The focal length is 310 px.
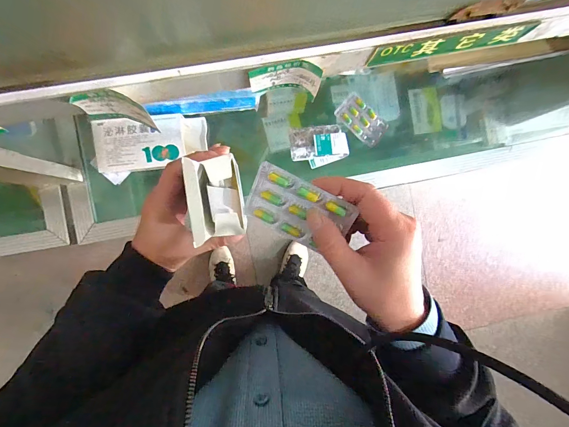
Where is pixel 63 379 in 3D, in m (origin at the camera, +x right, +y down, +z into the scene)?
(-0.206, 0.154, 0.285)

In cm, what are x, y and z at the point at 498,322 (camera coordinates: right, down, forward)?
(109.5, 55.7, 156.4)

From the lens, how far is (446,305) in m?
1.49

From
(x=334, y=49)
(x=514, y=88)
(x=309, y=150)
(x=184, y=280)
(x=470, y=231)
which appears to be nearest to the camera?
(x=334, y=49)

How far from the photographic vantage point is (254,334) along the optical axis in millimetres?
328

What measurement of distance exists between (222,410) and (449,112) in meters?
0.82

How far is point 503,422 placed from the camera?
276 millimetres

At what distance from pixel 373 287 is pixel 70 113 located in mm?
545

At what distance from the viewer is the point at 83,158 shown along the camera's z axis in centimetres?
51.9

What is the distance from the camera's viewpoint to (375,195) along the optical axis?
0.23 metres

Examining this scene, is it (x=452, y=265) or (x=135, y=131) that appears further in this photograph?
(x=452, y=265)

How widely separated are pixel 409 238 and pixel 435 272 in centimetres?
139.4

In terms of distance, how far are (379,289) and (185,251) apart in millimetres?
206

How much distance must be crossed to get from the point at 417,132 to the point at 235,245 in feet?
2.92

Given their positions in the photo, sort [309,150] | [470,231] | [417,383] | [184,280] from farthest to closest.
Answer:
[470,231] → [184,280] → [309,150] → [417,383]

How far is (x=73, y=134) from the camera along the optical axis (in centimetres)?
50.7

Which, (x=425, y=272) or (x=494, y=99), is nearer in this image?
(x=494, y=99)

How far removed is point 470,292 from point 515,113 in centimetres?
105.9

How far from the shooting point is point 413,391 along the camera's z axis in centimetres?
25.3

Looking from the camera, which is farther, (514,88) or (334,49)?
(514,88)

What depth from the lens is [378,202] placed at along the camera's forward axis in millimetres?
233

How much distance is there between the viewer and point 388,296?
23.9 cm

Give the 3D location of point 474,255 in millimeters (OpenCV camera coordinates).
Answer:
(910, 200, 1466)
